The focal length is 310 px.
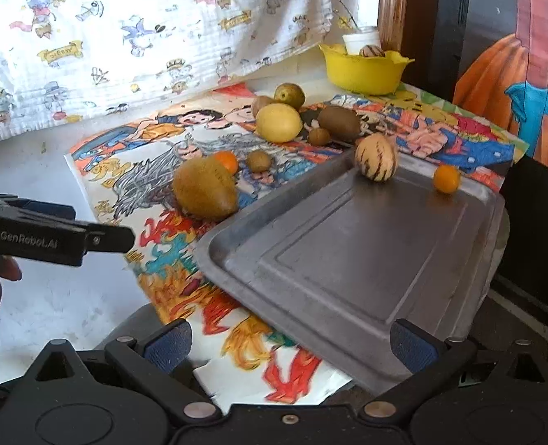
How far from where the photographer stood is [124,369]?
0.064 m

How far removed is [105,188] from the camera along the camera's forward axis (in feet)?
0.981

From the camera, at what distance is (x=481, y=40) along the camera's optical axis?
62.2cm

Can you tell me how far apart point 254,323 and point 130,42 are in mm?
451

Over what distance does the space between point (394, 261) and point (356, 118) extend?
0.249 m

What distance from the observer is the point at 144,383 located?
5.9 centimetres

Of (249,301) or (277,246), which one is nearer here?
(249,301)

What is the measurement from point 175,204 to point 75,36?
32.8 centimetres

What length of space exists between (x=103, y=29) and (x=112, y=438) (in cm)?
50.3

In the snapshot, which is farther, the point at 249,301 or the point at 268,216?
the point at 268,216

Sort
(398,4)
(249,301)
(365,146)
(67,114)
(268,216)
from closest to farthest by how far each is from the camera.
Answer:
(249,301) < (268,216) < (365,146) < (67,114) < (398,4)

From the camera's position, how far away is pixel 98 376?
0.069 m

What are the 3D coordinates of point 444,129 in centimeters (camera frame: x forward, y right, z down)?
(43.5, 27.7, -15.9)

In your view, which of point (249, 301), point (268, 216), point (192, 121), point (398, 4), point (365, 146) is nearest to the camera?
point (249, 301)

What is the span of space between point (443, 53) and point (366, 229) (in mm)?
829

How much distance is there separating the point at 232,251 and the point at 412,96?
629 millimetres

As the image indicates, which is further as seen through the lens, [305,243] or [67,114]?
[67,114]

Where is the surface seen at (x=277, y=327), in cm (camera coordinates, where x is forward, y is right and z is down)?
(17.4, 0.2, 6.1)

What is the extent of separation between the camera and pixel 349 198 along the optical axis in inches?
12.08

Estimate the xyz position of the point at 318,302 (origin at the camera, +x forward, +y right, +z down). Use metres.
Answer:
(0.206, 0.030, 0.055)

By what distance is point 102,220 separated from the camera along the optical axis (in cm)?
25.8

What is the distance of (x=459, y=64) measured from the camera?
0.716m

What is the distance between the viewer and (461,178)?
0.323m
